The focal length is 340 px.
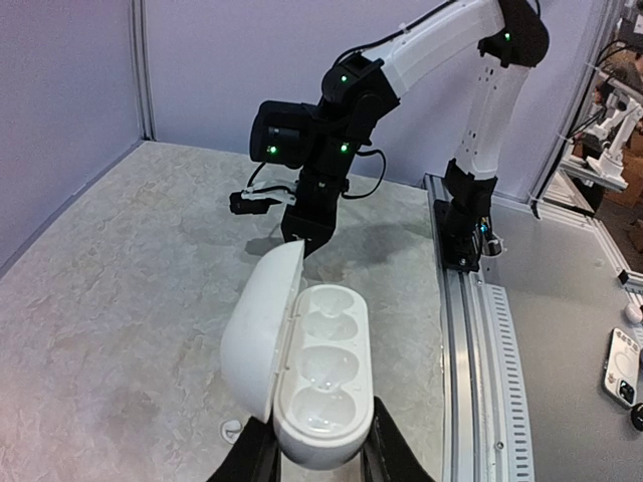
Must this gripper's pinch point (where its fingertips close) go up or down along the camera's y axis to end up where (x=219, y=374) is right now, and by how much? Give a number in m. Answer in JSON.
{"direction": "down", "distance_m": 0.110}

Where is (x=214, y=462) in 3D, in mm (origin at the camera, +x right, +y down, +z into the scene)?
(-107, 234, 290)

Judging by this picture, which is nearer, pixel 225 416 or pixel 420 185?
pixel 225 416

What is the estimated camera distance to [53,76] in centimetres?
46.1

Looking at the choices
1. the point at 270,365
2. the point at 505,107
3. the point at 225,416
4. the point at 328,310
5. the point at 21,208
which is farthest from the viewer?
the point at 21,208

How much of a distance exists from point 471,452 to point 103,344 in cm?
47.2

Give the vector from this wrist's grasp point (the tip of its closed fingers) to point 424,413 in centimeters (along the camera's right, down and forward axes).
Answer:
(12.6, 15.7, 26.4)

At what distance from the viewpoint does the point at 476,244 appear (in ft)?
1.918

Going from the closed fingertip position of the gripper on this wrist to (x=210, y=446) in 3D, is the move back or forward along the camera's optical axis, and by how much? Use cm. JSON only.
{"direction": "forward", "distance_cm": 21.0}

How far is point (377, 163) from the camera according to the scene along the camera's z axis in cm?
79.5

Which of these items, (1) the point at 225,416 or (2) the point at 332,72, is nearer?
(1) the point at 225,416

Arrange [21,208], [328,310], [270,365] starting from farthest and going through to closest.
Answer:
[21,208]
[328,310]
[270,365]

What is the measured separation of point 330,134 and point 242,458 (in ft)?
1.143

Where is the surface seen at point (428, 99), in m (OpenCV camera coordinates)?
(0.238, -0.295, 0.674)

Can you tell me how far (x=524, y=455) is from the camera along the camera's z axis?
30.9 cm

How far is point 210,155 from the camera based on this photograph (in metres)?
0.745

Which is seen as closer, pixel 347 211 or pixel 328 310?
pixel 328 310

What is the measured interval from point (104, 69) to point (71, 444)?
0.721 meters

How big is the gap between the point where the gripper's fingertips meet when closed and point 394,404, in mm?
321

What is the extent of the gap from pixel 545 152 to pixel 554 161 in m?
0.031

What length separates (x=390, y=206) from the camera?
2.187ft

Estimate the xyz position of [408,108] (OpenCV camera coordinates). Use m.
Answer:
(0.196, -0.278, 0.696)

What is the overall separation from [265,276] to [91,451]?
0.367 m

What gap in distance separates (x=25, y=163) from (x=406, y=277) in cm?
70.0

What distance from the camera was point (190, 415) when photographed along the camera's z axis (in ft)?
1.068

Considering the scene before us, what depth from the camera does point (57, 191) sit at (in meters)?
0.553

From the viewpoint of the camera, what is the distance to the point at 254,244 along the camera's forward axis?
1.782 ft
